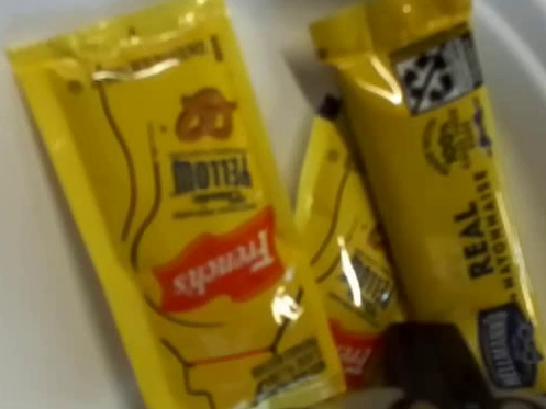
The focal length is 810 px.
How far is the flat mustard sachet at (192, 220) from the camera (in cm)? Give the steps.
Physical size ~ 3.8 cm
Endpoints: (90, 260), (282, 186)
Apparent size = sqrt((282 - 90)**2 + (260 - 186)**2) = 206 px
Depth = focal length * physical size / apparent size = 810 * 3.8 / 206 = 14.9 cm
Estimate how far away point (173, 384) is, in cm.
15.0
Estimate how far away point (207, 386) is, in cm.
15.2
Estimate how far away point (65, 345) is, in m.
0.15
